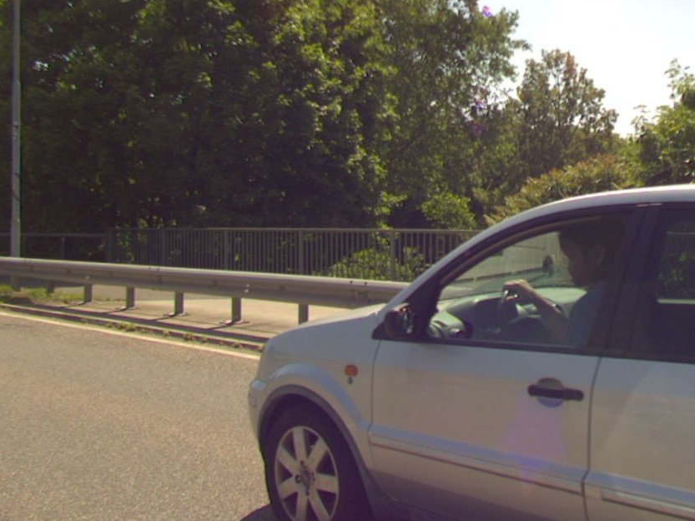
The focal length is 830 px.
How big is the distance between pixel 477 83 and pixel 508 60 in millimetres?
2812

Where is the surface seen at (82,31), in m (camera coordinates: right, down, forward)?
(-7.11, -6.10, 23.40)

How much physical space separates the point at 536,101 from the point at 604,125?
4.38 meters

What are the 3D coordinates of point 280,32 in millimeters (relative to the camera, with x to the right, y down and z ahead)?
(-1794, -6126, 23044)

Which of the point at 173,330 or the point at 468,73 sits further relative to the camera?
the point at 468,73

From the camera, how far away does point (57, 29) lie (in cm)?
2297

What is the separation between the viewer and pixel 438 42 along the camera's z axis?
43.6 meters

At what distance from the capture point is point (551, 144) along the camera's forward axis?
155 feet

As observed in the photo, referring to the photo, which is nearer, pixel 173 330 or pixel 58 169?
pixel 173 330

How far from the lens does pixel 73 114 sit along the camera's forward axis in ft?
72.7

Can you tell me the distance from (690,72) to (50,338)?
9708mm

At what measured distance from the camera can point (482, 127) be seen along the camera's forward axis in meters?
41.3

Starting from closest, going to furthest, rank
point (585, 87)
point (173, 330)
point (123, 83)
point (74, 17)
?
1. point (173, 330)
2. point (123, 83)
3. point (74, 17)
4. point (585, 87)

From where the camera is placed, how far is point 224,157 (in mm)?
20915

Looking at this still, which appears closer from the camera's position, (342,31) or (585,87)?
(342,31)

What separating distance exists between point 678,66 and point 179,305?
8226 millimetres

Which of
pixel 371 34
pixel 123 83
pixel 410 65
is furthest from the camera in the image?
pixel 410 65

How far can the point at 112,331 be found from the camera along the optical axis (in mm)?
10994

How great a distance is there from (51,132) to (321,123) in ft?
22.1

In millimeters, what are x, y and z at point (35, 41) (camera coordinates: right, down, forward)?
(-8378, -5837, 23650)

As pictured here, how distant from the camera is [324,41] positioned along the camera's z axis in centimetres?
2428

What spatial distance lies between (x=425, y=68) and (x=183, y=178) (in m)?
21.1

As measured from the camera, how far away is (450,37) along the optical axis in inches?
1489
